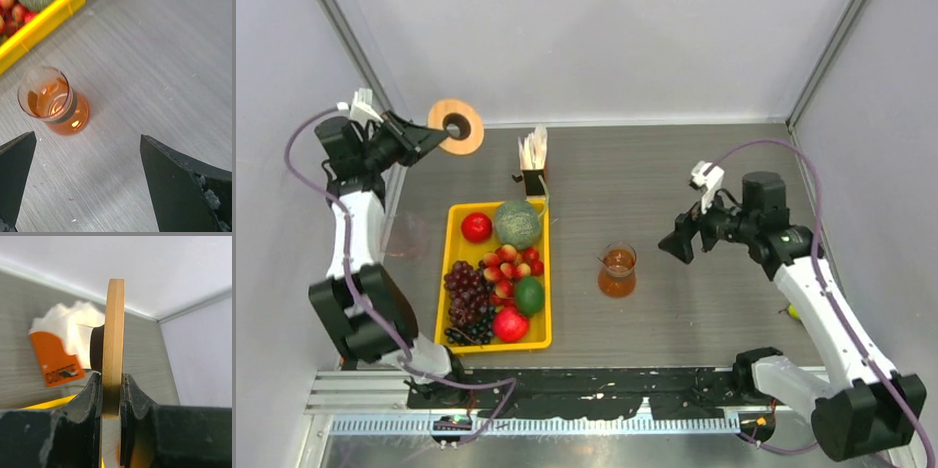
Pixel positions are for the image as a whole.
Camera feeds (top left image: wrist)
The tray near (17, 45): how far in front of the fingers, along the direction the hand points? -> 26.3 centimetres
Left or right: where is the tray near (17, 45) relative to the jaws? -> left
